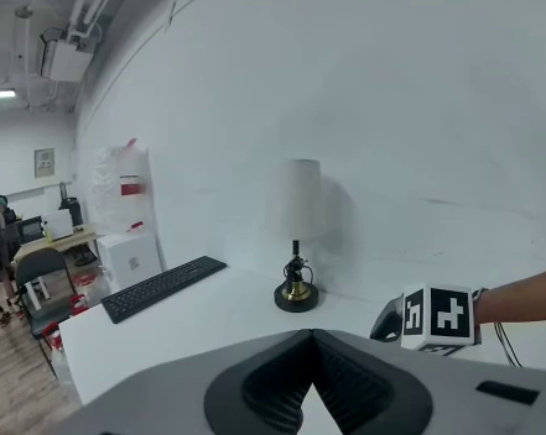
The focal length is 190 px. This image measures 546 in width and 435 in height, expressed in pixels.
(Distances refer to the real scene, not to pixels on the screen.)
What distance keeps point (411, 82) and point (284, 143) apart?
1.240ft

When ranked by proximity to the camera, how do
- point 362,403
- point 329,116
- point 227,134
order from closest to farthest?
point 362,403
point 329,116
point 227,134

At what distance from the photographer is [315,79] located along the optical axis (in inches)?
18.16

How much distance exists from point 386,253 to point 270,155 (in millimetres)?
445

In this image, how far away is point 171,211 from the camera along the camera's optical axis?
94.0cm

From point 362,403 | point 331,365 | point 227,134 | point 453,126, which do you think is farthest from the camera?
point 227,134

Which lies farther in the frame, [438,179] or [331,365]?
[438,179]

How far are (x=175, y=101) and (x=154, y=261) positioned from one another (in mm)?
876

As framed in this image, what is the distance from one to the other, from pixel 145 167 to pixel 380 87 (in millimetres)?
1174

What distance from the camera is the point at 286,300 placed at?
0.477m

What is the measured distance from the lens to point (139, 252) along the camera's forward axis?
38.76 inches

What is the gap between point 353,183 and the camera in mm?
450

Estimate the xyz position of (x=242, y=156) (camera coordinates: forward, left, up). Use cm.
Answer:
(63.4, 10.7, 20.7)

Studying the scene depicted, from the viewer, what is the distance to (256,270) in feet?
2.240

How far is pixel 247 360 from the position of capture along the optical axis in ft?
0.213

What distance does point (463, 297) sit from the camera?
12.6 centimetres

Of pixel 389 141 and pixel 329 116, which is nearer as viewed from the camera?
pixel 389 141

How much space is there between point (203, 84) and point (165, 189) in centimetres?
53.4

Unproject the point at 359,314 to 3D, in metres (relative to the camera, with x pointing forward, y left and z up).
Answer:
(0.415, -0.224, -0.258)

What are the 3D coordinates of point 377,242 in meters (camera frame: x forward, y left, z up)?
(0.435, -0.271, -0.063)

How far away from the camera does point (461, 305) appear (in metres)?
0.122

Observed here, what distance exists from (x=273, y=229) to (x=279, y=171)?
0.428 feet

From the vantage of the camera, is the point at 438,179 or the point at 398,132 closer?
the point at 438,179
